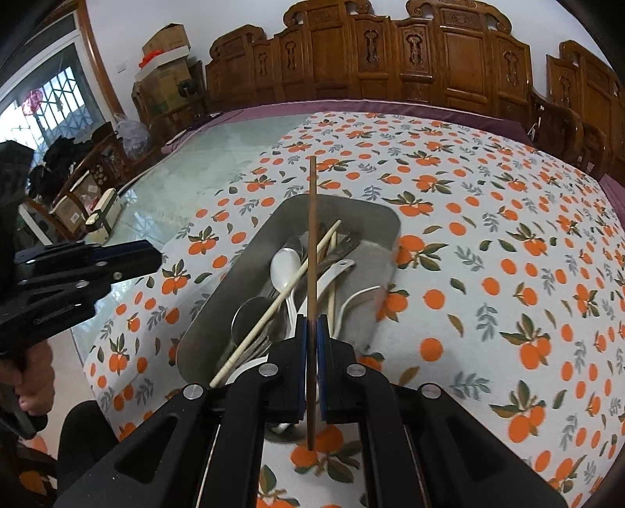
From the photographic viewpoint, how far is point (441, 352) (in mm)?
169

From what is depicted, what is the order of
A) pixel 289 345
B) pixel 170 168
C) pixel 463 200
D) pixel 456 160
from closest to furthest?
pixel 289 345, pixel 463 200, pixel 456 160, pixel 170 168

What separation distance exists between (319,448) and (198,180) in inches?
20.97

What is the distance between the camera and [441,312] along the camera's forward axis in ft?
0.625

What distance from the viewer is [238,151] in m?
0.525

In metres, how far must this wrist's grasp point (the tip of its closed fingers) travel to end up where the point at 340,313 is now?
0.065

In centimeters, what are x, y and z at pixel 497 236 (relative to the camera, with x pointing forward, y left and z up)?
(22.3, -22.3, 3.3)

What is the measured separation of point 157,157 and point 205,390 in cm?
192.4

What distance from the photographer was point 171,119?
1.296m

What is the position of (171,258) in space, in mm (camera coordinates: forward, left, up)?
(315, 207, 9)

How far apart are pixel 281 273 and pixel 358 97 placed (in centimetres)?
121.1

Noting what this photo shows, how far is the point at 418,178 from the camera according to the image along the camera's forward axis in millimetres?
314

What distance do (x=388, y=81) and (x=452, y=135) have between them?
0.794 metres

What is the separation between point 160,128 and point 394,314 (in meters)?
1.873

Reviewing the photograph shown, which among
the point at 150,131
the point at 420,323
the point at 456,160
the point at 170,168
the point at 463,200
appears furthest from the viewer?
the point at 150,131

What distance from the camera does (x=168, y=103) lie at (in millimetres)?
1255

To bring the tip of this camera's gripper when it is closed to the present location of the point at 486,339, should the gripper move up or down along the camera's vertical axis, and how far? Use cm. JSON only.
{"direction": "down", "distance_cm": 3.0}

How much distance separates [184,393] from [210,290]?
0.211m

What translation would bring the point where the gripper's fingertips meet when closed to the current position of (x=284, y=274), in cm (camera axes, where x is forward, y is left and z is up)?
(9.0, 2.6, 2.7)

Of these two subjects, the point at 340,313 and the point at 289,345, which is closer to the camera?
the point at 289,345

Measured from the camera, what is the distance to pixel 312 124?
0.532 m

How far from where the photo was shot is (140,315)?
0.257 metres

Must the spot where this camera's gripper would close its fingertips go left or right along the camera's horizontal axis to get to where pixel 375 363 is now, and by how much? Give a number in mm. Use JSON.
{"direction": "right", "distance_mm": 51}

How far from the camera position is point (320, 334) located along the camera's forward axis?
0.340ft

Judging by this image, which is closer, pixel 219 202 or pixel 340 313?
pixel 340 313

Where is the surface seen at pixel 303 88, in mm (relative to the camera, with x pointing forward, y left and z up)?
(1120, 45, 1007)
